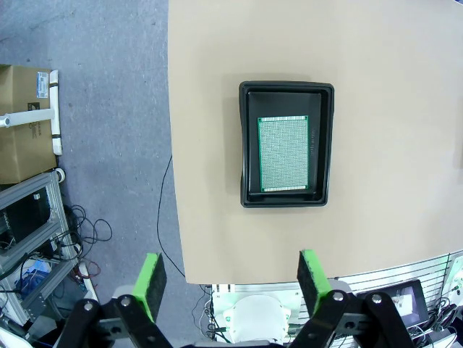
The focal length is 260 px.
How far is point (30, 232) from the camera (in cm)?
112.4
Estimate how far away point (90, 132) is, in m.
1.252
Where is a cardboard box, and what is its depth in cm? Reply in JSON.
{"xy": [26, 124], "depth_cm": 101.0}
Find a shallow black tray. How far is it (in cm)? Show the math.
Location: (249, 145)
Edges: (286, 81), (286, 206)
Size in the image = 206 - 81 = 125 px
True size: about 18.9 cm
Distance from the camera = focal length * true size / size in the image = 260 * 18.9 / 125 = 39.3 cm
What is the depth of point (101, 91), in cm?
118.8
